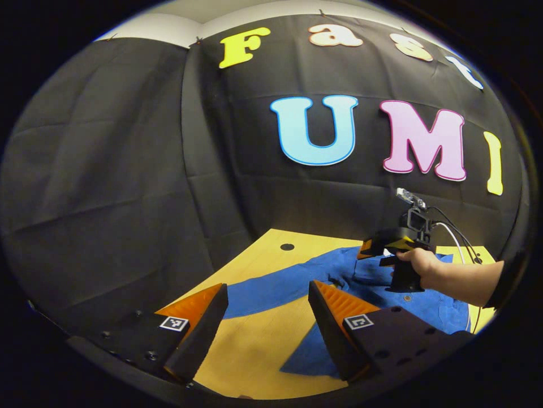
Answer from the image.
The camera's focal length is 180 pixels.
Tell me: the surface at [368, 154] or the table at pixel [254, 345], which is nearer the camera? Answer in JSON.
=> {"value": "table at pixel [254, 345]"}
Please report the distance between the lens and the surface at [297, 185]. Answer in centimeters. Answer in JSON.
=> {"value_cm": 71.1}
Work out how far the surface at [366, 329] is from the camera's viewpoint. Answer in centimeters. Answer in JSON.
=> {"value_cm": 5.7}
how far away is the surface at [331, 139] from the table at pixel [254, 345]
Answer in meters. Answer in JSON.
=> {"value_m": 0.697}
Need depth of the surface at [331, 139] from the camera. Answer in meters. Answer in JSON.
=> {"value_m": 0.589}
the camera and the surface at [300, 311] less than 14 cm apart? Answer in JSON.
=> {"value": false}
